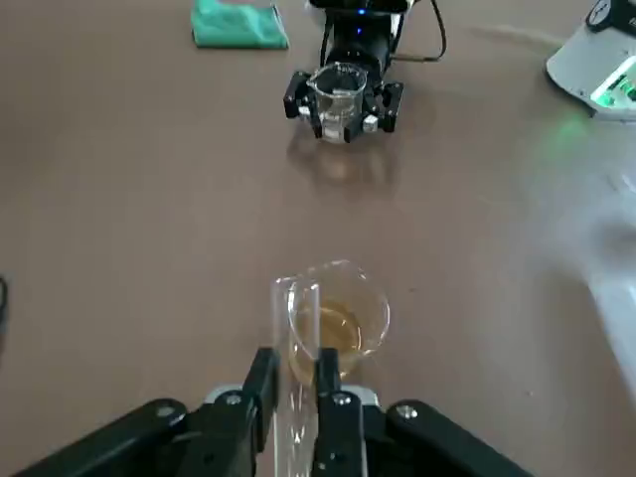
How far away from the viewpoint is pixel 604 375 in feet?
1.297

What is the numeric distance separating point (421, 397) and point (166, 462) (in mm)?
304

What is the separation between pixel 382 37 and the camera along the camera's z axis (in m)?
0.508

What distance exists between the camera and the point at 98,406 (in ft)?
1.013

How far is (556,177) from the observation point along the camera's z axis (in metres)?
0.553

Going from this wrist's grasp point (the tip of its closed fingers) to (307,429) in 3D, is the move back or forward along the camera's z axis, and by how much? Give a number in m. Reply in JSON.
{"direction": "back", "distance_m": 0.025}

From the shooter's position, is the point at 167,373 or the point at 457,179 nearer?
the point at 167,373

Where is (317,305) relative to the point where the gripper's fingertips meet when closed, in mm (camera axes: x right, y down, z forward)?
(7, -25, 3)

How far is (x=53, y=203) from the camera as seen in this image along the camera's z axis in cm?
40.2

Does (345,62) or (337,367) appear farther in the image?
(345,62)

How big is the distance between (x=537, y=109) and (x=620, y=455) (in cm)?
51.2

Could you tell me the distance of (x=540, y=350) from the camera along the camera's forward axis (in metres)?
0.399

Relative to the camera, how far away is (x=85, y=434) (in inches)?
11.73

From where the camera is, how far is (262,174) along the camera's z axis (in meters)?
0.468

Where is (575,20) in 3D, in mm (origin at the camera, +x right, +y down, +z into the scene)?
(563, -492, 842)

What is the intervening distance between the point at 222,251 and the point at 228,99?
24.4 cm

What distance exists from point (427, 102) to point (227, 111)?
0.308 m

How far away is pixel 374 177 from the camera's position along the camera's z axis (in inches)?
19.47

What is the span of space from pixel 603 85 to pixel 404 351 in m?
0.587

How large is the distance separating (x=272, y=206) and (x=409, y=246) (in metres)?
0.164

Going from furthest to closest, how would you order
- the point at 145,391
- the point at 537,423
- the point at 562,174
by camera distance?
the point at 562,174
the point at 537,423
the point at 145,391

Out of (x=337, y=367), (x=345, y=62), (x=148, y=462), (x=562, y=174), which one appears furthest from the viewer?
(x=562, y=174)

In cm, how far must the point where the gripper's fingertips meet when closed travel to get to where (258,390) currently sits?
3.9

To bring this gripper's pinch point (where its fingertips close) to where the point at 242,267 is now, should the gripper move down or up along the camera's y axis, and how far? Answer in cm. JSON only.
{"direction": "up", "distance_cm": 2.6}

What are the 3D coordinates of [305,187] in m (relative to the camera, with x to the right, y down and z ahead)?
(-0.017, -0.069, 0.468)

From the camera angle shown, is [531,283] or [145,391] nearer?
[145,391]

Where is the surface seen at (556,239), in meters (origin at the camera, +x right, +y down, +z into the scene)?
(0.302, -0.005, 0.487)
